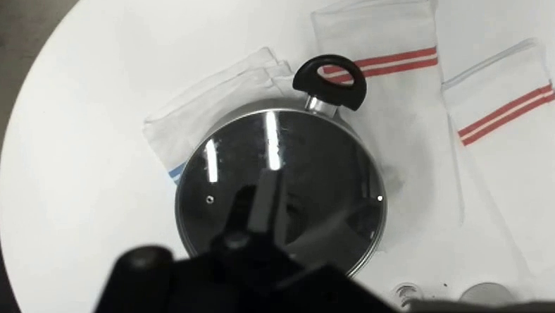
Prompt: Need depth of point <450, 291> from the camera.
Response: 30.4 inches

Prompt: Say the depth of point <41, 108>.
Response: 28.4 inches

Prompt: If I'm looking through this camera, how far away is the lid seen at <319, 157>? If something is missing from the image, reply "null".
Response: 24.9 inches

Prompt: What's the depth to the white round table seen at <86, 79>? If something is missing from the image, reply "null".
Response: 27.9 inches

